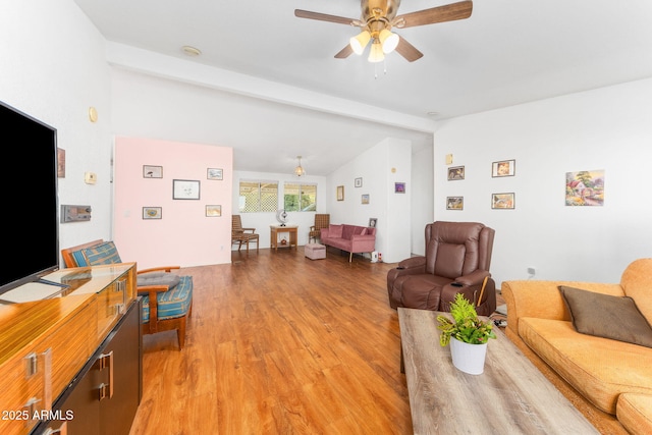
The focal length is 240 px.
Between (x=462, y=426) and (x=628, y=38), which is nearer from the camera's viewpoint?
(x=462, y=426)

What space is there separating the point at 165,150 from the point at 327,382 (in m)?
5.00

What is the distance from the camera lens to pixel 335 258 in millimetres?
5992

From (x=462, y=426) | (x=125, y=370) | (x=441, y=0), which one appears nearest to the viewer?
(x=462, y=426)

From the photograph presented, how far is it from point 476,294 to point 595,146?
2.65 meters

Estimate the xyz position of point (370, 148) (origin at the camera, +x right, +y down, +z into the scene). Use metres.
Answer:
(1.10, -1.73, 5.95)

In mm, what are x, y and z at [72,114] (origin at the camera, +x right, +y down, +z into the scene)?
(-1928, -784, 1820)

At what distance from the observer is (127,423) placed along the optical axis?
1234 millimetres

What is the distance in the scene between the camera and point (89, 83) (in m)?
2.07

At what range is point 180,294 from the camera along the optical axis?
2107mm

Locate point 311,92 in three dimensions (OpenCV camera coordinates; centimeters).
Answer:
(-21, -181, 346)

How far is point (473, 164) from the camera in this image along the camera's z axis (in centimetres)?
413

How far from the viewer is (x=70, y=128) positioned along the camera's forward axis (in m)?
1.79

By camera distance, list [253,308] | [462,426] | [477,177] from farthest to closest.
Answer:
1. [477,177]
2. [253,308]
3. [462,426]

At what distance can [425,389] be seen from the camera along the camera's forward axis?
1.07 m

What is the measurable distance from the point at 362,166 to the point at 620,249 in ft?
15.1

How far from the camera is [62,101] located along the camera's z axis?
1699 mm

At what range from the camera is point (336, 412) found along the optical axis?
1.45 meters

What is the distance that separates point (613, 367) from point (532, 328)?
0.42 m

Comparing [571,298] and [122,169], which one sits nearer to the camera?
[571,298]

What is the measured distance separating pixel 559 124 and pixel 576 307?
9.63ft

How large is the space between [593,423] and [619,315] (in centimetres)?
83

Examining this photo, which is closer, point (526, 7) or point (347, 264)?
point (526, 7)
